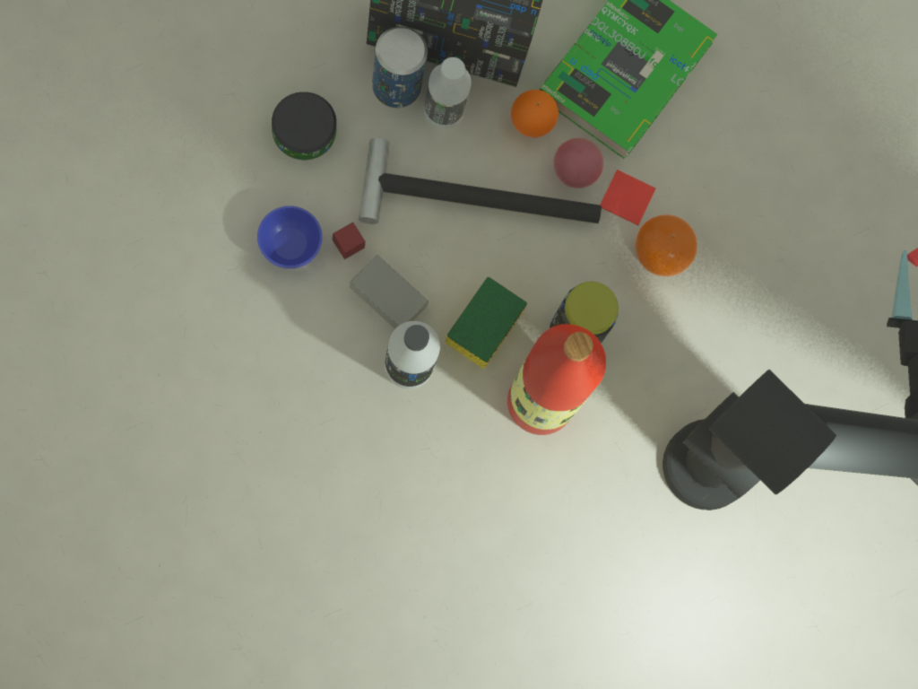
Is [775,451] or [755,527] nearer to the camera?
[775,451]

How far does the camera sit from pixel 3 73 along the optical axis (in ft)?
7.283

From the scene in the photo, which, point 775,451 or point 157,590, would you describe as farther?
point 157,590

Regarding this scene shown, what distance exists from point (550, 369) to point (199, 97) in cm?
65.0

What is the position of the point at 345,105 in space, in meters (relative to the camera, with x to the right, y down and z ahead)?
(-0.151, -0.318, 2.253)

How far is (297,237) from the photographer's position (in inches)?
86.60

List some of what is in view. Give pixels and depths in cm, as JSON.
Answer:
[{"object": "bottle", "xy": [447, 93], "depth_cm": 215.3}, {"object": "jar", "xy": [589, 309], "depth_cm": 207.6}]

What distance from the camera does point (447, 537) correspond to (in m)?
2.129

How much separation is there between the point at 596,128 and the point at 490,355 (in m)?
0.346

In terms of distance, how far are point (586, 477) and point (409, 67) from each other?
0.568 m

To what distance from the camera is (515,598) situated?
6.953 feet

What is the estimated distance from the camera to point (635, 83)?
7.431 ft

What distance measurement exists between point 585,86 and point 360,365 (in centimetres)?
48.2

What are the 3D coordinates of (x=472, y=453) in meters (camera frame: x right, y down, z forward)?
(0.018, 0.139, 2.158)

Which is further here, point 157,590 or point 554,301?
point 554,301

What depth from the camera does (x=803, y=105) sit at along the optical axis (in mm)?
2313

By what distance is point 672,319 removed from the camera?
2.224 meters

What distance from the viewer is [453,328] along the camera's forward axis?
84.73 inches
